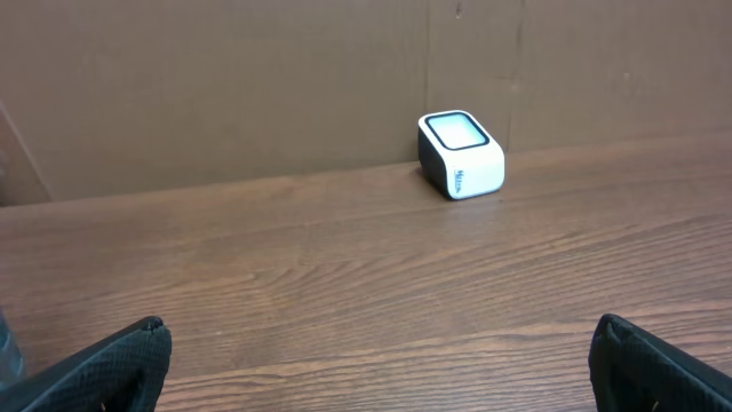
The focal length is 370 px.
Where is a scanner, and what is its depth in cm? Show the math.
Pixel: (460, 153)
Endpoints: (420, 161), (499, 146)
Size in pixels = √((499 − 420)² + (161 − 146)²) = 80 px
True size ≈ 11.2 cm
Distance from the camera = focal length × true size / size in pixels = 370 × 11.2 / 80 = 51.8 cm
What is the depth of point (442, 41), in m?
0.554
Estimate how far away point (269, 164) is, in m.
0.624
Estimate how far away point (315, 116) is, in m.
0.592
